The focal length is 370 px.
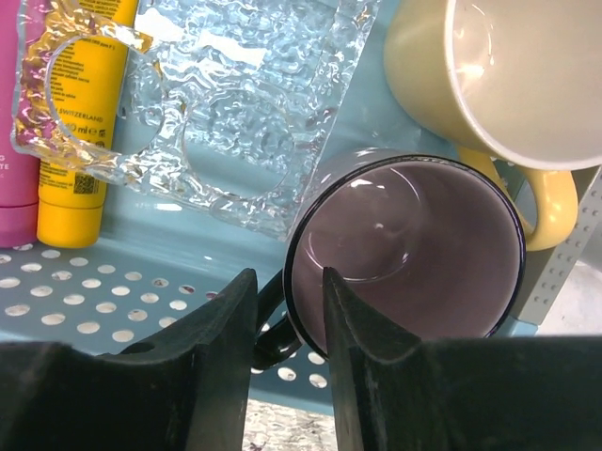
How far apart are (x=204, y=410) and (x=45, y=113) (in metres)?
0.11

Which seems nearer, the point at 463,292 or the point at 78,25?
the point at 78,25

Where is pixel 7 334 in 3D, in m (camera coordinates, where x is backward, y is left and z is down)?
(-0.144, 0.117, 0.042)

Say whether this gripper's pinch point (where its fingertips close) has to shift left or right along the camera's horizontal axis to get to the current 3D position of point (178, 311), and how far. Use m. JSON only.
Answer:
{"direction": "left", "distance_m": 0.058}

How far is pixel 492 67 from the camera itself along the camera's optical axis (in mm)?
190

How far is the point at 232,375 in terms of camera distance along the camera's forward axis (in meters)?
0.10

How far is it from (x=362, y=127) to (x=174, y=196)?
0.377 ft

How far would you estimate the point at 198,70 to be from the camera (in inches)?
7.41

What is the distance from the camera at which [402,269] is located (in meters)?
0.21

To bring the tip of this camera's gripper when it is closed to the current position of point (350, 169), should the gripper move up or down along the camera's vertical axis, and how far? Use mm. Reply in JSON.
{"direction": "up", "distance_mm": 40}

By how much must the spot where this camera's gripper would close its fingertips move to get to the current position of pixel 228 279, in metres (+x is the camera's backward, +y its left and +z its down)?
(-0.078, 0.041, 0.012)

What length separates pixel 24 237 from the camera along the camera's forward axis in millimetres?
186

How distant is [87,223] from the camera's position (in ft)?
0.62

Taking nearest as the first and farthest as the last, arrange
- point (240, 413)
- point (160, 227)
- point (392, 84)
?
point (240, 413) < point (392, 84) < point (160, 227)

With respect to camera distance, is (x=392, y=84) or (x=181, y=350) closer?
(x=181, y=350)

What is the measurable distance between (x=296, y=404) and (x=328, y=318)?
0.226ft

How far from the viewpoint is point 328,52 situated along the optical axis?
0.12m

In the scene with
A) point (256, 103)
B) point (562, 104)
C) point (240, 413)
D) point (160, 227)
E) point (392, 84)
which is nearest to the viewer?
point (240, 413)

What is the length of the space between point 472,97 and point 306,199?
0.12m

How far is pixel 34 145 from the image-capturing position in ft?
0.41

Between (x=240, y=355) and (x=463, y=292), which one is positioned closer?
(x=240, y=355)

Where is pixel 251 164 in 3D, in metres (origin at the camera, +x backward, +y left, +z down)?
(-0.206, 0.029, -0.035)

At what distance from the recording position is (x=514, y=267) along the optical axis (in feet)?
0.45

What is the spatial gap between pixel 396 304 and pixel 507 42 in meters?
0.14

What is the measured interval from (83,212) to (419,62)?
17.1cm

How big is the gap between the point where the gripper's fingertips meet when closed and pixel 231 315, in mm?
55

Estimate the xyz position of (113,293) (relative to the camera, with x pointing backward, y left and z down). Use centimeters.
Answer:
(-18.4, 9.6, 3.3)
